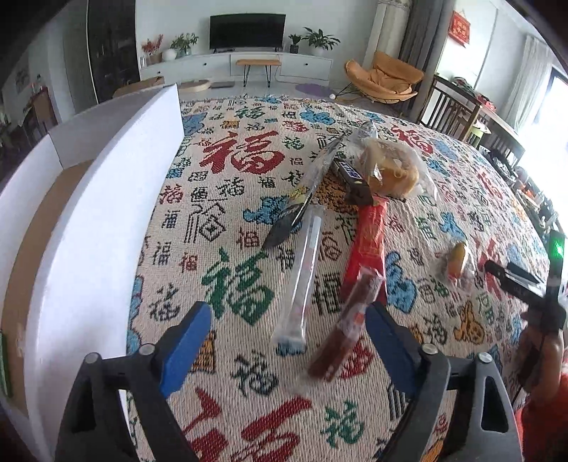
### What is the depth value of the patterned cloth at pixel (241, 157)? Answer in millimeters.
285

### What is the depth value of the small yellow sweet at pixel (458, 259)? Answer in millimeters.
206

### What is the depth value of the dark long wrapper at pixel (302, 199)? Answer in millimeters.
218

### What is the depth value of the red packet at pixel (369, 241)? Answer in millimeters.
200

